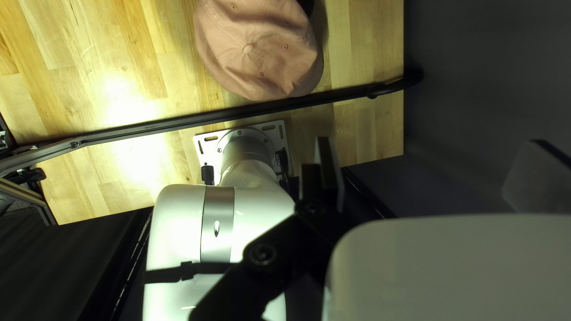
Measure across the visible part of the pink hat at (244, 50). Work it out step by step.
Actual size ≈ 19.1 cm
Opposite edges: (197, 50), (320, 50)
Apparent size = 320 - 197 = 123 px
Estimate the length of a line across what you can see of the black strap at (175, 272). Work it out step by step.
Actual size ≈ 9.6 cm
Opposite edges: (144, 278), (229, 262)
Apparent size = sqrt((229 - 144)^2 + (278 - 262)^2) = 86 px
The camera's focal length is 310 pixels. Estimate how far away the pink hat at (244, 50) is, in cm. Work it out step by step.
Distance from the camera = focal length * actual size / apparent size = 310 * 19.1 / 123 = 48.1 cm
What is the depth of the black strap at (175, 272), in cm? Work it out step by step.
Distance from the camera = focal length * actual size / apparent size = 310 * 9.6 / 86 = 34.6 cm
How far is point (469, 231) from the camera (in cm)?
7.3
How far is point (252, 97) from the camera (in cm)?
50.7
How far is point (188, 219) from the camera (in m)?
0.358
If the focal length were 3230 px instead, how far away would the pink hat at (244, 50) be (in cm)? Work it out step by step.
Distance from the camera = focal length * actual size / apparent size = 3230 * 19.1 / 123 = 501.6 cm
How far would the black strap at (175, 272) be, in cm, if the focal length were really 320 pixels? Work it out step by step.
Distance from the camera = focal length * actual size / apparent size = 320 * 9.6 / 86 = 35.7 cm
